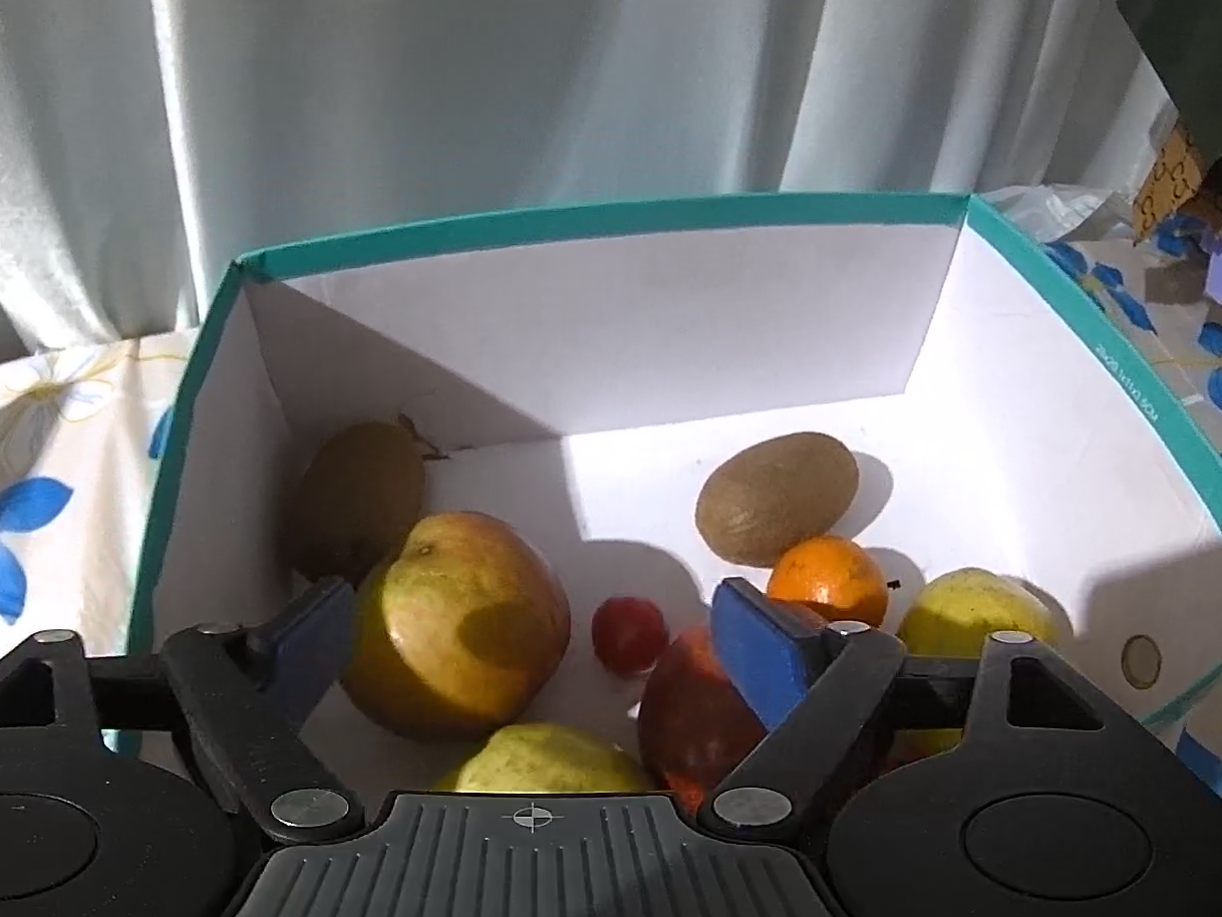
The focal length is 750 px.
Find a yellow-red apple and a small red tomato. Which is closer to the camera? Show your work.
Yellow-red apple: at (459, 630), depth: about 18.5 cm
Small red tomato: at (629, 632), depth: about 22.8 cm
Comparison: 18.5 < 22.8
Closer to the camera: yellow-red apple
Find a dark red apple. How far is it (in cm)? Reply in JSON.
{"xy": [694, 715], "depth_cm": 17.1}
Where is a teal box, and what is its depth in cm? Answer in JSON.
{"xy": [589, 219], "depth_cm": 24.6}
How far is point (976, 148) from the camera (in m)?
0.415
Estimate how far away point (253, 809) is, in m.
0.060
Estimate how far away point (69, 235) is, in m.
0.321
